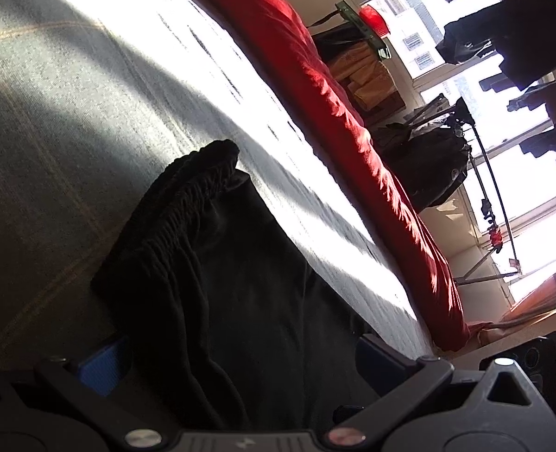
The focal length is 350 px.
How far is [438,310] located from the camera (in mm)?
1105

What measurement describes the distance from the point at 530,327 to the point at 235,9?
2.414 meters

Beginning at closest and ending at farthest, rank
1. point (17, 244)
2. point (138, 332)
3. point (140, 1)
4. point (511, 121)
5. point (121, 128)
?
point (17, 244) < point (138, 332) < point (121, 128) < point (140, 1) < point (511, 121)

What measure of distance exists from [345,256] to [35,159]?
474 mm

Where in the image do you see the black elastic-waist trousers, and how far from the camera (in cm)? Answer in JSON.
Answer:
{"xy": [230, 276], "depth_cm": 22.7}

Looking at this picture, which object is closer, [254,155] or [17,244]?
[17,244]

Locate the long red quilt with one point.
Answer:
[341, 96]

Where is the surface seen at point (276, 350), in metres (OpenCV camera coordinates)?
(0.000, 0.088, 0.234)

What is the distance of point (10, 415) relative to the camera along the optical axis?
0.050 m

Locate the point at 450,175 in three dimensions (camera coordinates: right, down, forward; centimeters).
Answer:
(95.2, -28.9, 172.9)

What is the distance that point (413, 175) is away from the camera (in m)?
1.829

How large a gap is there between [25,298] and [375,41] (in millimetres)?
2001

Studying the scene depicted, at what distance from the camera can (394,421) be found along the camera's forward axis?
61 millimetres

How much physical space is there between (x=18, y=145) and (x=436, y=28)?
2.788 meters

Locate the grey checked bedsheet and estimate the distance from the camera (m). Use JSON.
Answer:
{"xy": [17, 137], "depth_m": 0.131}

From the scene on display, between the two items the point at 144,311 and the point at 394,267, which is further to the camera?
the point at 394,267

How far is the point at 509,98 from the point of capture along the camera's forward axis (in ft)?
6.948

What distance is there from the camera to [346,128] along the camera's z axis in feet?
2.721

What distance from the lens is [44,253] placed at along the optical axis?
0.413ft

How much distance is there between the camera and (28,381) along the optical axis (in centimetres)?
7.0
